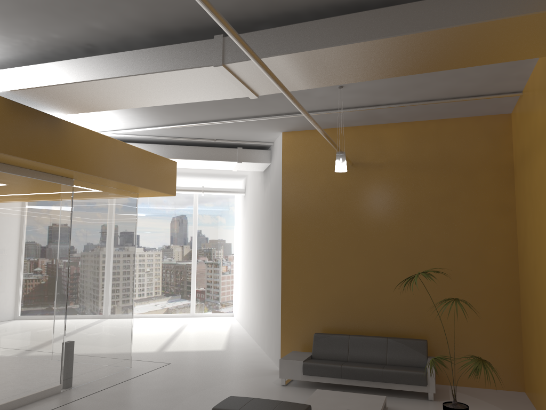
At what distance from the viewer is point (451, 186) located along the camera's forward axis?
8.11 m

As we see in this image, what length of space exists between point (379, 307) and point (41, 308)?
5.43 meters

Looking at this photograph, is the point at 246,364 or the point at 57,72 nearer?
the point at 57,72

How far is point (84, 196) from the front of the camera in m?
7.79

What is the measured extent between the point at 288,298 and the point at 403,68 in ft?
16.8

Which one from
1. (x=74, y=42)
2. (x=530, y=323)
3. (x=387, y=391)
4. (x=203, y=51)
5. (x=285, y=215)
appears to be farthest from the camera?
(x=285, y=215)

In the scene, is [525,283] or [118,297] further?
[118,297]

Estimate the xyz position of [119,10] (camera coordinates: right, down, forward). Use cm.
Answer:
(-154, -194, 474)

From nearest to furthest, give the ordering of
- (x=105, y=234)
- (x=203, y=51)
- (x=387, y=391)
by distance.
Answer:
(x=203, y=51)
(x=387, y=391)
(x=105, y=234)

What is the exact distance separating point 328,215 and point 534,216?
11.4 feet

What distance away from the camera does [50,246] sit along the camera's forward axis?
708 centimetres

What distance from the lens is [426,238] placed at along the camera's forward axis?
8.15 m

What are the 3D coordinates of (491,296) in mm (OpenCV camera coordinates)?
(3568, 1494, 7727)

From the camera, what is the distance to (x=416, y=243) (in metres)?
8.20

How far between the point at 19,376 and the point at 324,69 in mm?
5726

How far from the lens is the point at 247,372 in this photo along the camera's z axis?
8556mm

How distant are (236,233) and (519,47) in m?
12.7

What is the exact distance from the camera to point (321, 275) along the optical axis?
8678 millimetres

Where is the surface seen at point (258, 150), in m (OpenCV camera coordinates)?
(-0.32, -1.19, 10.31)

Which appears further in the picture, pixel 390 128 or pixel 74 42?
pixel 390 128

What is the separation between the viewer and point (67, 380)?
24.0 feet

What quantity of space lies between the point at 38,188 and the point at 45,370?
2.67 meters

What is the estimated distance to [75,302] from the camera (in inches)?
296
